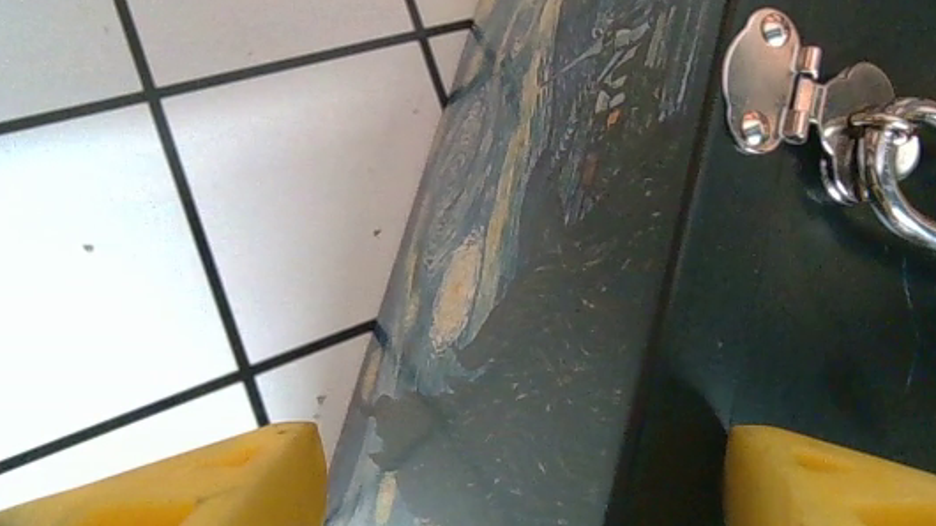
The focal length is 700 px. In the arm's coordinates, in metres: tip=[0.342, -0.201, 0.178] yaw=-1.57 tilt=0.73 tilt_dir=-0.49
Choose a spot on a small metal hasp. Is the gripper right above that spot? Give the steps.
Small metal hasp: at (783, 96)
Spot straight below the gripper: (333, 376)
Offset right in the picture ≈ 0.037 m
Offset up in the picture ≈ 0.052 m
Picture right, in the arm's axes = (cos(yaw), sin(yaw)) = (cos(-1.57), sin(-1.57)) = (0.001, -1.000)
Picture up, in the arm's axes = (-sin(yaw), cos(yaw)) = (1.000, 0.001)
Move = offset right * picture right + offset up * picture up = 0.037 * (0.001, -1.000) + 0.052 * (1.000, 0.001) = (0.052, -0.037) m
Target = tip + move = (0.342, -0.201) + (0.052, -0.037) = (0.394, -0.238) m
Length of the move = sqrt(0.052^2 + (-0.037)^2) = 0.064 m
Lined up (within 0.02 m)? 0.064 >= 0.02, so no
